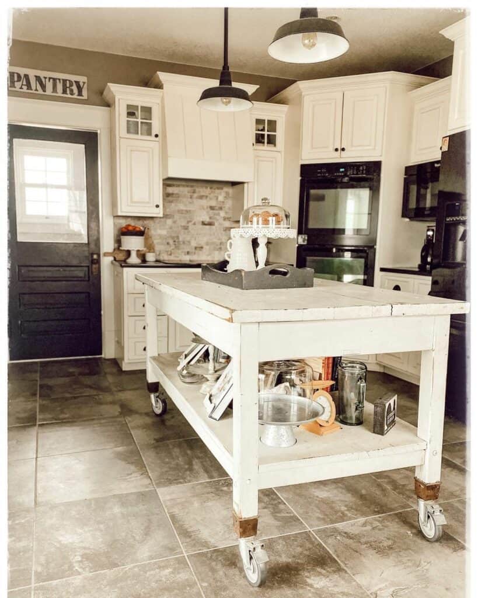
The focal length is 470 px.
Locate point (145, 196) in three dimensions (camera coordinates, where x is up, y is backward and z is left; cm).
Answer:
(96, -444, 88)

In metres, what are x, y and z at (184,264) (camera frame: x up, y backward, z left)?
(0.32, -4.39, 0.51)

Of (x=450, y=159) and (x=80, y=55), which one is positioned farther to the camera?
(x=80, y=55)

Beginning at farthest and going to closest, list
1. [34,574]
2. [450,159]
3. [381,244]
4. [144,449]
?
[381,244]
[450,159]
[144,449]
[34,574]

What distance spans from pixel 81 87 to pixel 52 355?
2.57 m

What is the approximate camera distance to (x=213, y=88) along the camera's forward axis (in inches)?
111

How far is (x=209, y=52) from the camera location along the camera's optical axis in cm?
450

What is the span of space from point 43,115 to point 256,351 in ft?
12.8

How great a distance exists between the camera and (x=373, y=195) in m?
4.26

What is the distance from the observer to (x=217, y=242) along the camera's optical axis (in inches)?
202

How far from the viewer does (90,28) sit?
4020 millimetres

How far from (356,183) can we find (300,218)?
2.01ft

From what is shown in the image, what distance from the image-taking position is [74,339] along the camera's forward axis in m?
4.70

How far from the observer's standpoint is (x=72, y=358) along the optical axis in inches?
184

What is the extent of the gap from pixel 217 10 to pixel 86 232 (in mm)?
2282

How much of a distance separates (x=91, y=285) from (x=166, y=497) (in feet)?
10.00

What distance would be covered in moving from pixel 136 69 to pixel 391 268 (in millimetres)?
3093

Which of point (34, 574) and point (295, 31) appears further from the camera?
point (295, 31)

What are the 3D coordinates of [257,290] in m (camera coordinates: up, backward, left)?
(0.04, -1.98, -0.08)

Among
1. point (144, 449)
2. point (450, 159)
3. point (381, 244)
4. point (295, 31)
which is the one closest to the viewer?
point (295, 31)

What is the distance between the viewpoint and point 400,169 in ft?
14.0

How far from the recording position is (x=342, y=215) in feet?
14.4

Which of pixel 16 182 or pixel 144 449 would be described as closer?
pixel 144 449
